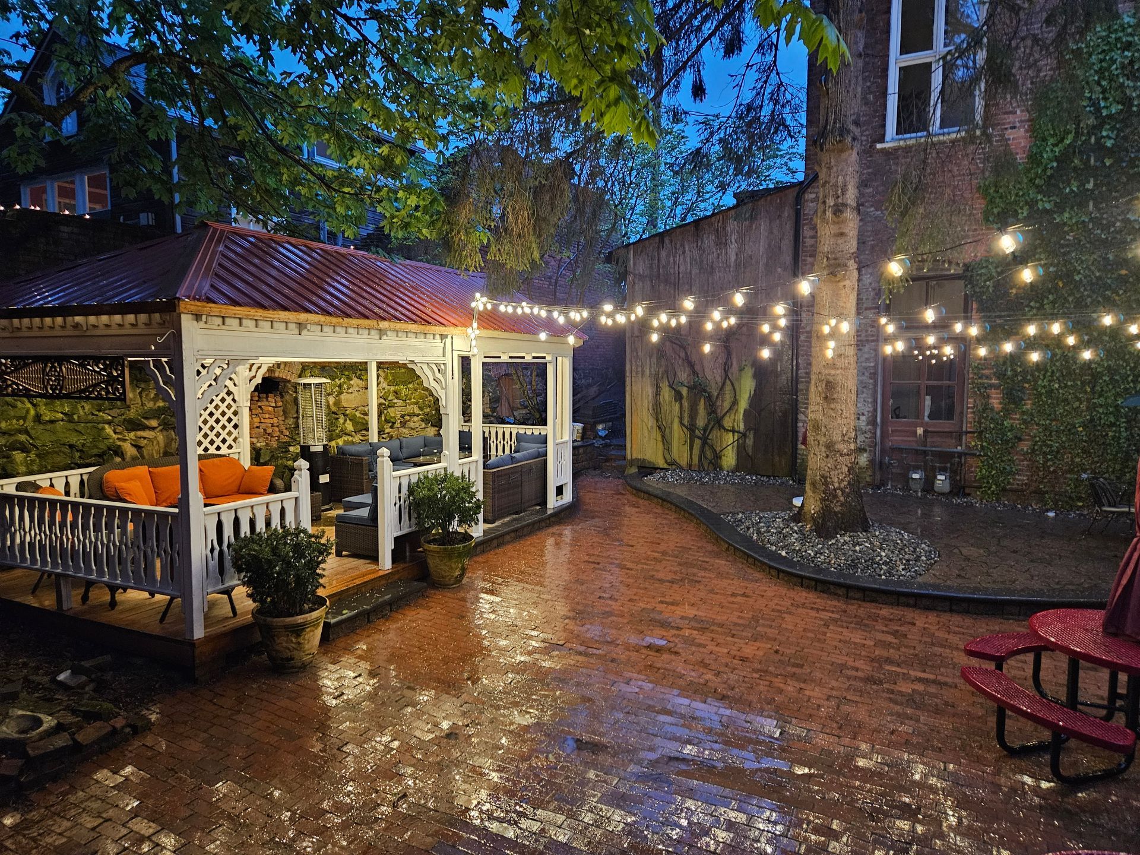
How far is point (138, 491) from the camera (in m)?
6.258
